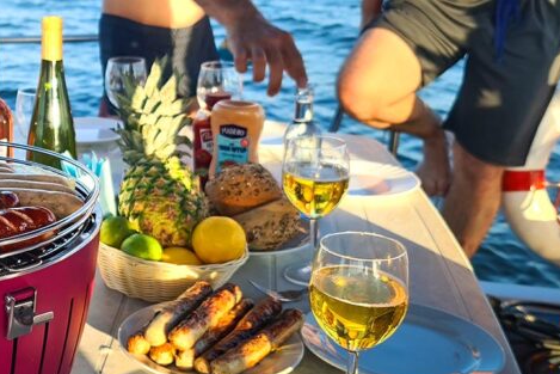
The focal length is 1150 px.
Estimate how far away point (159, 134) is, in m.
1.604
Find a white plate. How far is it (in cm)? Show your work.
Pixel: (418, 353)
Edges: (308, 348), (504, 355)
Apparent size = sqrt((504 - 308)^2 + (355 - 348)^2) = 196 px
Actual size: about 21.5 cm
Depth = focal length * actual size / apparent size = 1150 * 21.5 / 196 = 126.1 cm
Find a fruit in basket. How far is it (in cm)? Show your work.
Pixel: (158, 160)
Edges: (153, 65), (167, 244)
Apparent size = sqrt((167 - 153)^2 + (244 - 65)^2) = 180 px
Actual size: about 23.4 cm
Depth = focal length * actual size / apparent size = 1150 * 23.4 / 180 = 149.5 cm
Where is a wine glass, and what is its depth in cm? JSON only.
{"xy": [357, 320], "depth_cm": 109.6}
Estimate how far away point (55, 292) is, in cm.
104.4
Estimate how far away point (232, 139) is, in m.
1.669
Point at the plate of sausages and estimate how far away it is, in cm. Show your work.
Pixel: (215, 338)
Edges: (117, 336), (299, 338)
Apparent size = sqrt((299 - 117)^2 + (338 - 336)^2) = 182 px
Actual size: about 19.3 cm
Depth = focal length * actual size / apparent size = 1150 * 19.3 / 182 = 122.0 cm
